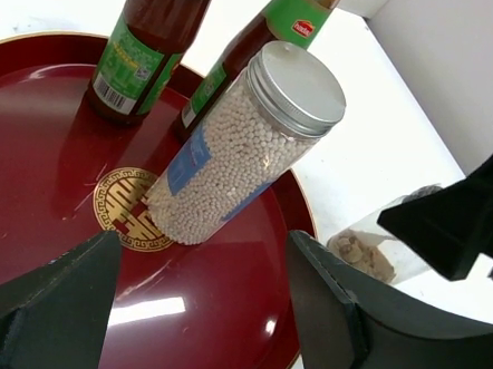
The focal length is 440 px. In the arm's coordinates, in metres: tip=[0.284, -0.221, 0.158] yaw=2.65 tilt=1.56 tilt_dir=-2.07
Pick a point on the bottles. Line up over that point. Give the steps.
Bottles: pixel (150, 26)
Spot straight below the gripper: (78, 356)
Gap right in the picture ≈ -0.020 m, ignoring height (the point only appears right of the landing spot because of the viewpoint)
Gap up in the picture ≈ 0.177 m
Picture right, in the arm's axes = (cos(yaw), sin(yaw)) = (cos(2.65), sin(2.65)) = (-0.882, 0.472)
Picture up, in the arm's axes = (-sin(yaw), cos(yaw)) = (-0.472, -0.882)
Move = gap right × picture right + gap up × picture up = -0.020 × (-0.882, 0.472) + 0.177 × (-0.472, -0.882) = (-0.066, -0.166) m
Target = tip + move = (0.284, -0.221) + (-0.066, -0.166) = (0.218, -0.387) m
Distance to move = √((-0.066)² + (-0.166)²) = 0.179 m
Lined up to begin with (within 0.02 m)? 0.179 ≥ 0.02, so no
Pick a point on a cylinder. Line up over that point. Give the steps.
Cylinder: pixel (240, 147)
Spot straight below the gripper: (78, 356)
Gap right in the picture ≈ 0.038 m
Gap up in the picture ≈ 0.087 m
Picture right, in the arm's axes = (cos(yaw), sin(yaw)) = (cos(2.65), sin(2.65)) = (-0.882, 0.472)
Picture up, in the arm's axes = (-sin(yaw), cos(yaw)) = (-0.472, -0.882)
Move = gap right × picture right + gap up × picture up = 0.038 × (-0.882, 0.472) + 0.087 × (-0.472, -0.882) = (-0.075, -0.059) m
Target = tip + move = (0.284, -0.221) + (-0.075, -0.059) = (0.209, -0.280) m
Distance to move = √((-0.075)² + (-0.059)²) = 0.095 m
Lined up to begin with (within 0.02 m)? 0.095 ≥ 0.02, so no
